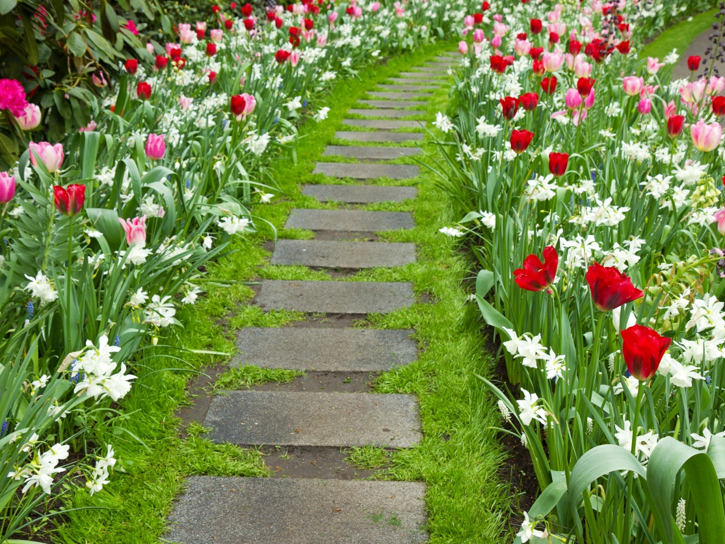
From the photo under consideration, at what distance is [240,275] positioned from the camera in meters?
3.19

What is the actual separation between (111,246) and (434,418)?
127cm

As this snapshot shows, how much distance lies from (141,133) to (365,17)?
5741mm

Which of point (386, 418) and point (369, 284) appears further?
point (369, 284)

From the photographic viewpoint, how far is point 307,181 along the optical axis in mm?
4396

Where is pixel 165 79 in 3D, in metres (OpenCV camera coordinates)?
(-1.25, -1.22, 4.52)

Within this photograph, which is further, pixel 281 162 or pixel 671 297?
pixel 281 162

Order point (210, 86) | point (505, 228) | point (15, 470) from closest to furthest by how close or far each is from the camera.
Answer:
point (15, 470) < point (505, 228) < point (210, 86)

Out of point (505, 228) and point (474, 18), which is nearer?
point (505, 228)

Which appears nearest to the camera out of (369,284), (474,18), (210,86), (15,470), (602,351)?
(15,470)

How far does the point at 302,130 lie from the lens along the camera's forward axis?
536 cm

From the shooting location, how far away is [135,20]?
4378 mm

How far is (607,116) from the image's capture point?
4.21m

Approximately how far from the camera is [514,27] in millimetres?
7678

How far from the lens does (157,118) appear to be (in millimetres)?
3677

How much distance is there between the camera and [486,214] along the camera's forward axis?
2.61 meters

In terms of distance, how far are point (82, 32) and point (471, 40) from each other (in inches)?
265

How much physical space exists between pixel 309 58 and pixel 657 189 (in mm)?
3637

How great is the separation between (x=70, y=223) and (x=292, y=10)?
17.2 ft

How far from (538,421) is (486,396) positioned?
22.3 inches

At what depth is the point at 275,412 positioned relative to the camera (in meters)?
2.25

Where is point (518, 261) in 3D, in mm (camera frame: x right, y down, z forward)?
(521, -36, 2366)

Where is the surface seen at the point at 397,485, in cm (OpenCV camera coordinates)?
(10, 59, 195)
